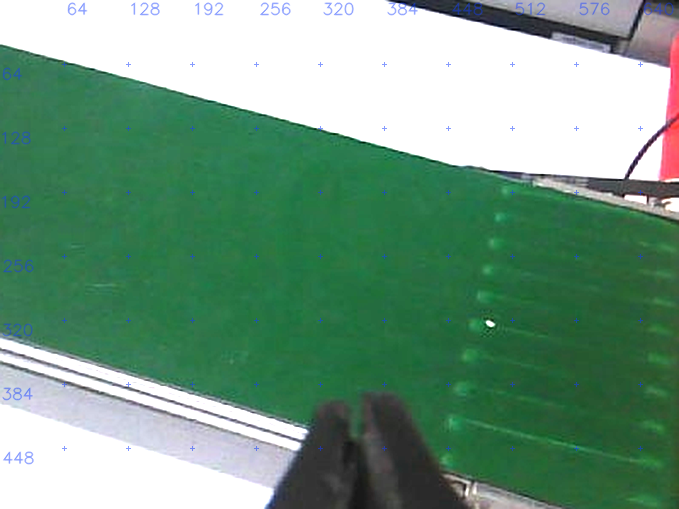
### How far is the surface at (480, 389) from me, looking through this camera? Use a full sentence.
The surface at (480, 389) lies at roughly 326 millimetres from the camera.

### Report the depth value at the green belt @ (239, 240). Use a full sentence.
Relative to the camera, the green belt @ (239, 240) sits at a depth of 361 millimetres.

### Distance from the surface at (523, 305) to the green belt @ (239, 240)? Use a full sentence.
The estimated distance from the surface at (523, 305) to the green belt @ (239, 240) is 123 millimetres.

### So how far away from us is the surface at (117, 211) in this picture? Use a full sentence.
From where the picture was taken, the surface at (117, 211) is about 366 millimetres away.

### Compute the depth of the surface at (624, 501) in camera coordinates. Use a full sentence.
The surface at (624, 501) has a depth from the camera of 303 millimetres.

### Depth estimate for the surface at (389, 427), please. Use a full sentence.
The camera is separated from the surface at (389, 427) by 102 millimetres.

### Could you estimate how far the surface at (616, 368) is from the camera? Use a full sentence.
The estimated depth of the surface at (616, 368) from the camera is 333 millimetres.

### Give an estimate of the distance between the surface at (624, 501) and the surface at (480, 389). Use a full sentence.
Going straight from the surface at (624, 501) to the surface at (480, 389) covers 64 millimetres.

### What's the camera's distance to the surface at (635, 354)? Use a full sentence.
The surface at (635, 354) appears at a camera distance of 337 millimetres.

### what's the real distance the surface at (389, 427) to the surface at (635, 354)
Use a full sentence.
The distance of the surface at (389, 427) from the surface at (635, 354) is about 261 millimetres.

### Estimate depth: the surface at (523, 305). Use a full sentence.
From where the picture was taken, the surface at (523, 305) is about 349 millimetres away.

